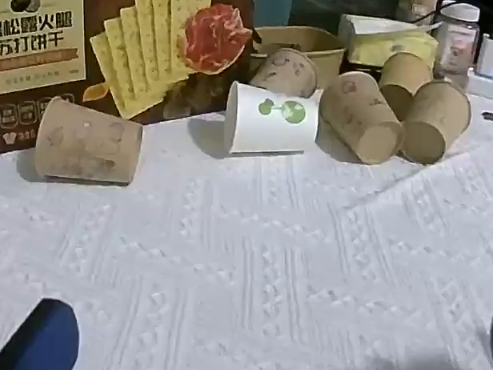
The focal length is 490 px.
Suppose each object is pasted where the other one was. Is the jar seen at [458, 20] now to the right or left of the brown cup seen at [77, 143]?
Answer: left
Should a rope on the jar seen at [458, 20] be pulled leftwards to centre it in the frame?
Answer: yes
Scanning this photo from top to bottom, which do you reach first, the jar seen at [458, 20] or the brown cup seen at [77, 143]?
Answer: the jar
